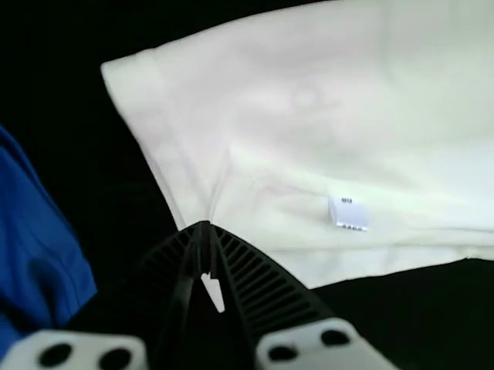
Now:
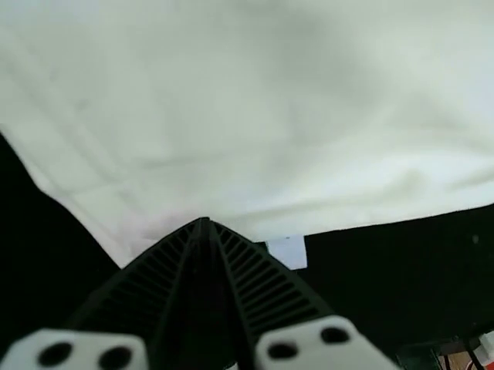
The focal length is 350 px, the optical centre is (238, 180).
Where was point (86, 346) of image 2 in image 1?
on the gripper
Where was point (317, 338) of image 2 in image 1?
on the gripper
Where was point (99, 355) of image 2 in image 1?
on the gripper
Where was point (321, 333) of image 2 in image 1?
on the gripper
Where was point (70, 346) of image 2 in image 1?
on the gripper
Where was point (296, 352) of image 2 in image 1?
on the gripper
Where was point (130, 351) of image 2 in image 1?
on the gripper
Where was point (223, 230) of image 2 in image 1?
on the gripper
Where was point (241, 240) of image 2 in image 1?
on the gripper
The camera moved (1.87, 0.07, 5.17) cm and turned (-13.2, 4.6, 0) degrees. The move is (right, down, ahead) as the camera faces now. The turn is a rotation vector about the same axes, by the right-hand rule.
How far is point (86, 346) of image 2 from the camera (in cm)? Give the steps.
Match in image 1: it moves with the camera, so can't triangulate
Depth by eye ≈ 7.0 cm
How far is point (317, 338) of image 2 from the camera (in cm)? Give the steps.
Match in image 1: it moves with the camera, so can't triangulate
Depth by eye ≈ 7.5 cm
